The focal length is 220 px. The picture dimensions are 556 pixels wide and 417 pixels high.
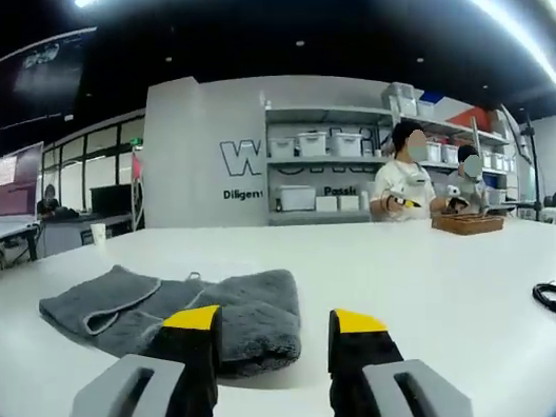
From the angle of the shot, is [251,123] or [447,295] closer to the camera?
[447,295]

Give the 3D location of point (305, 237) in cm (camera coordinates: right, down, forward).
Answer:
(10.9, 11.3, 86.2)

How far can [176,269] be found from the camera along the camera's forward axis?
1.609ft

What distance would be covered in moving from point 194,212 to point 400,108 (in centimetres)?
294.1

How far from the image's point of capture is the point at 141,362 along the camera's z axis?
0.049 m

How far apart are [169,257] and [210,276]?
0.731 feet

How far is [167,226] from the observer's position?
8.989 ft

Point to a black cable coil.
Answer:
(553, 297)

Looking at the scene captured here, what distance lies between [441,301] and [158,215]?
3.075m

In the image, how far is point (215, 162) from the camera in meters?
2.807

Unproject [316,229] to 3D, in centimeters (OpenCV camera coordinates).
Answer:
(18.3, 9.8, 105.0)

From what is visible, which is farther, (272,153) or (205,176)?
(205,176)

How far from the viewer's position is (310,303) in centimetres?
33.3

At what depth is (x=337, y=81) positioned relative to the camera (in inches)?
108.35

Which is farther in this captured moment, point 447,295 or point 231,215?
point 231,215

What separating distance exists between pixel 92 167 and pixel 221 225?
3.132 metres

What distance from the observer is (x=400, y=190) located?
4.107ft

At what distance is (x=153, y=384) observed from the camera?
0.135 ft
